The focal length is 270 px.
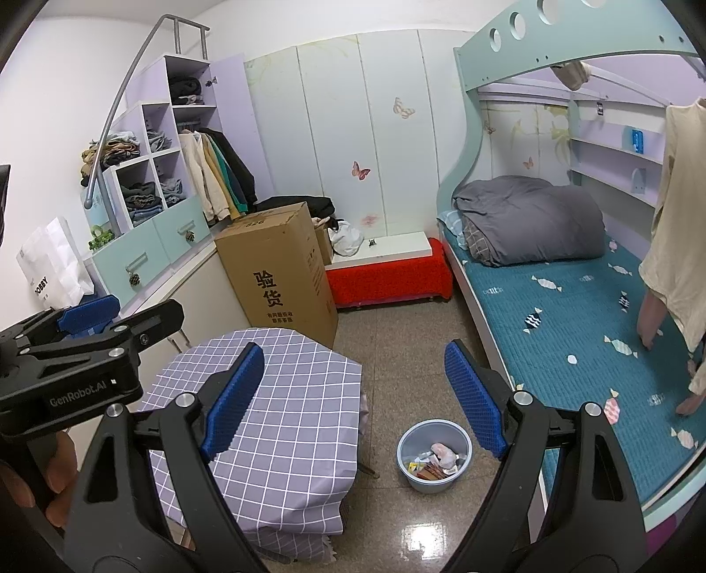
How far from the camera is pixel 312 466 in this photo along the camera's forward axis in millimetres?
361

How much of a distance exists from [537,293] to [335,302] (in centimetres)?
123.2

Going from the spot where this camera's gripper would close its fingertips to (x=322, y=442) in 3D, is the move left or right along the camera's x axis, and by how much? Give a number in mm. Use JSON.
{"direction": "left", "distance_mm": 57}

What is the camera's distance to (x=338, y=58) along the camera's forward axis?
1.354 meters

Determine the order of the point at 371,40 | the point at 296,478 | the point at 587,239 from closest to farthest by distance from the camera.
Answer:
1. the point at 296,478
2. the point at 587,239
3. the point at 371,40

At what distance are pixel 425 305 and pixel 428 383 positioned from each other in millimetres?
641

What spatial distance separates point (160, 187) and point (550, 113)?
2478 mm

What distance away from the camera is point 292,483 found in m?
0.335

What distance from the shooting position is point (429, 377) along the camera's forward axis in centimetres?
127.8

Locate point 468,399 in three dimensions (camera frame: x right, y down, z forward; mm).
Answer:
(43, 49, 89)

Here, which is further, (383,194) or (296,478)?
(383,194)

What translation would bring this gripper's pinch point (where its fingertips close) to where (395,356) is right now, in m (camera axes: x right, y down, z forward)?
(0.228, 0.437, 1.329)

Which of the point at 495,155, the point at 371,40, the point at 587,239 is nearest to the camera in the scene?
the point at 587,239

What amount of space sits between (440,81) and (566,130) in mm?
1051

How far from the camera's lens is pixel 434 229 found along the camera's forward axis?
6.232ft

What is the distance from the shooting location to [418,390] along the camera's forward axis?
1.224 m

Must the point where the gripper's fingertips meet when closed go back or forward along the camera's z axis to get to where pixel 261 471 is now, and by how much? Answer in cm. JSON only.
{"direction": "forward", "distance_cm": 22.7}

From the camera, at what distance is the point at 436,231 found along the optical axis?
1.906m

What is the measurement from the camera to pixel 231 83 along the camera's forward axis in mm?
1379

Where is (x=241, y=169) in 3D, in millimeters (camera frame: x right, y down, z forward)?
(-735, -660, 1571)

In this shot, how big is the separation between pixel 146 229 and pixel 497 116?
2122mm

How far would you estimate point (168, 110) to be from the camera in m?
1.022

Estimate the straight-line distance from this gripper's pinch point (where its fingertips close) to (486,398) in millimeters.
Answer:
69

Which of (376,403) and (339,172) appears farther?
(339,172)

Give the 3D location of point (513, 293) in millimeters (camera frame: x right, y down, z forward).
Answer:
(703, 98, 1057)

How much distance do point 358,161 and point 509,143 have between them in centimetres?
108.1

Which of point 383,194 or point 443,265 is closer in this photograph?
point 443,265
